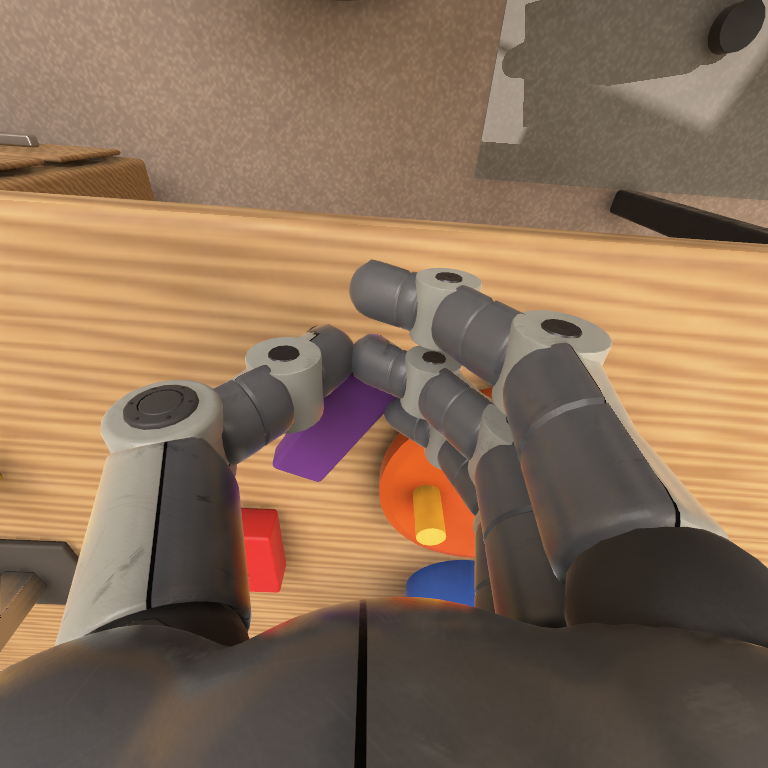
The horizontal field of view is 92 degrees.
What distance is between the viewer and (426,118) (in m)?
0.759

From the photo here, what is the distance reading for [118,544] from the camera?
0.067m

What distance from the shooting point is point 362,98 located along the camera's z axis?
0.741 meters

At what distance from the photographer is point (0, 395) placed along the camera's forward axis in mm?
249

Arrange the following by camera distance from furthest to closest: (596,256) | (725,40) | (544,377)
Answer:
(725,40) → (596,256) → (544,377)

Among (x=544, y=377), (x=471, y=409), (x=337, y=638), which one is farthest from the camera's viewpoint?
(x=471, y=409)

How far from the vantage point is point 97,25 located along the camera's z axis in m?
0.681

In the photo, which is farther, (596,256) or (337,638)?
(596,256)

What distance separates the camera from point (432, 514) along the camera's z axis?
24.8cm

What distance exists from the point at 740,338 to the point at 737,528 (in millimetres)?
220

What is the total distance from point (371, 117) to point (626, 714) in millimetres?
930

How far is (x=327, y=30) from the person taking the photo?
68.3 centimetres

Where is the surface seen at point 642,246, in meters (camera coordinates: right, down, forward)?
(0.136, -0.072, 0.194)

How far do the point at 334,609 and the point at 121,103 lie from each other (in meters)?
1.064

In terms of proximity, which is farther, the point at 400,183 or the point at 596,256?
the point at 400,183

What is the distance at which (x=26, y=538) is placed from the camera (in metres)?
0.348

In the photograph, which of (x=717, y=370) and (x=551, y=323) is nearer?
(x=551, y=323)

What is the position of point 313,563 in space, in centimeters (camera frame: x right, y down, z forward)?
(-7.1, 18.1, 37.1)

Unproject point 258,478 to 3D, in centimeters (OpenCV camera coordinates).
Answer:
(-10.1, 7.6, 29.6)

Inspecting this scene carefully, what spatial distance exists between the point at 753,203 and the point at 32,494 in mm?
1364

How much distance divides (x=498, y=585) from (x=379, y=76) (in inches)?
35.84

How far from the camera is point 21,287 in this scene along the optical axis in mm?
204
